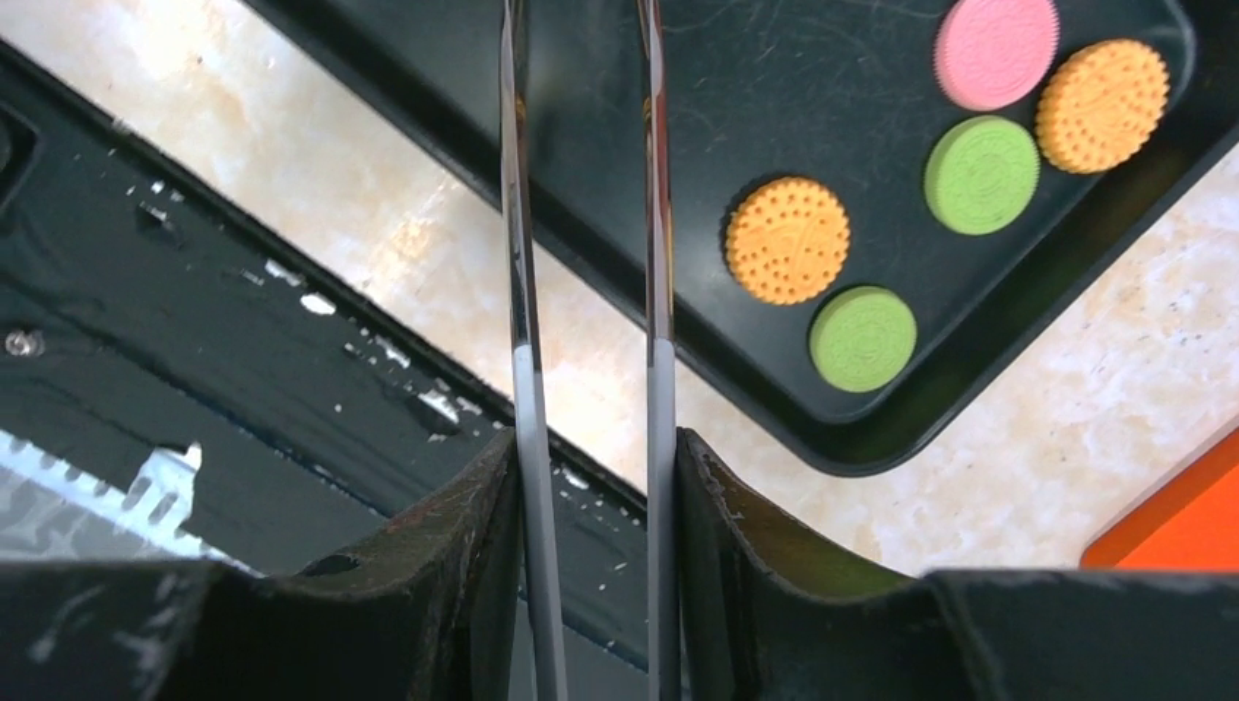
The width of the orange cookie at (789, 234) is 5 cm.
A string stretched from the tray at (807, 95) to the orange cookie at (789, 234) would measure 5 cm.
